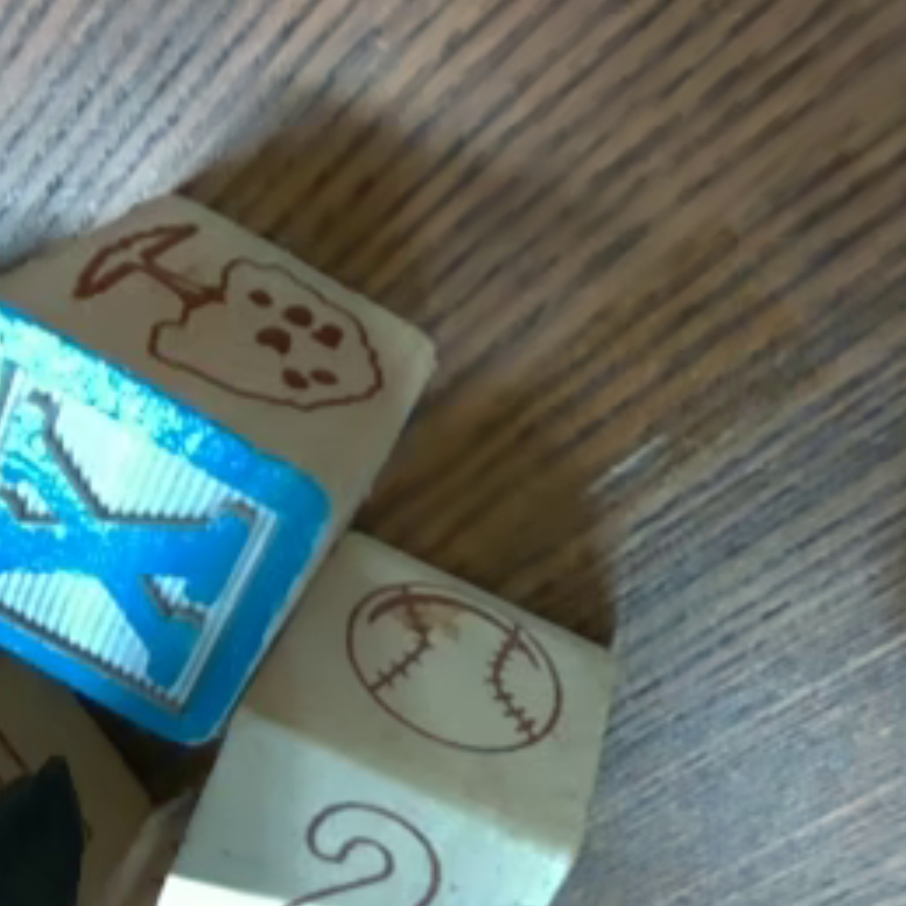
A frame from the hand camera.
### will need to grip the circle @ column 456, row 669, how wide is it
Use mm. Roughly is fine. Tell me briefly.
Something like 20 mm.

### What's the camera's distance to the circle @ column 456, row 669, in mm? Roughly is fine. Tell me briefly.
It's 102 mm away.

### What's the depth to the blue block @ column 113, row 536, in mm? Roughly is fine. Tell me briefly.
Approximately 85 mm.

